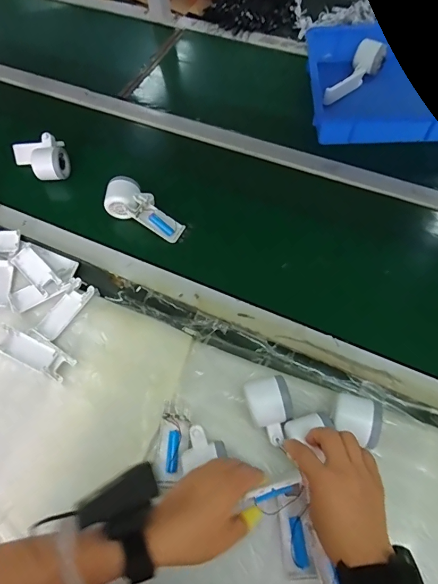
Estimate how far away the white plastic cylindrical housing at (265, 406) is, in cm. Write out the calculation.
Edges: (261, 378), (280, 447)
True size ≈ 9.3 cm
Size in the image = √((280 - 261)² + (447 - 378)²) = 72 px
Focal length ≈ 390 px
Distance from the camera = focal length · true size / size in the image = 390 · 9.3 / 72 = 50.4 cm
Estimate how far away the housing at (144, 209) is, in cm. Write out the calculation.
Edges: (106, 188), (181, 235)
True size ≈ 15.8 cm
Size in the image = √((181 - 106)² + (235 - 188)²) = 89 px
Distance from the camera = focal length · true size / size in the image = 390 · 15.8 / 89 = 69.2 cm
